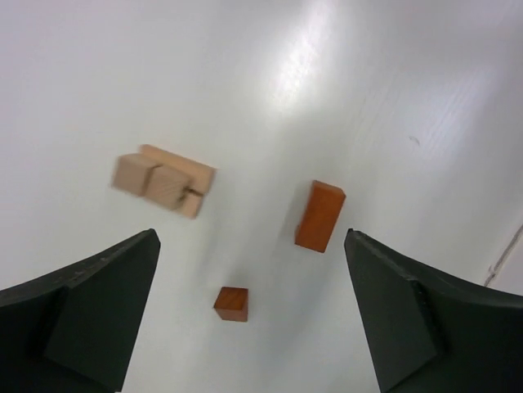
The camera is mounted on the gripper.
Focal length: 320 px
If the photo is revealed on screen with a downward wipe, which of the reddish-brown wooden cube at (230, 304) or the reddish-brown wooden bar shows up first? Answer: the reddish-brown wooden bar
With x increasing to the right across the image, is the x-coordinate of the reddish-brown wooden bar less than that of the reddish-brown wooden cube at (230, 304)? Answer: no
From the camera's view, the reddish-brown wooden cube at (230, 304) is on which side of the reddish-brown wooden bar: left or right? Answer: left
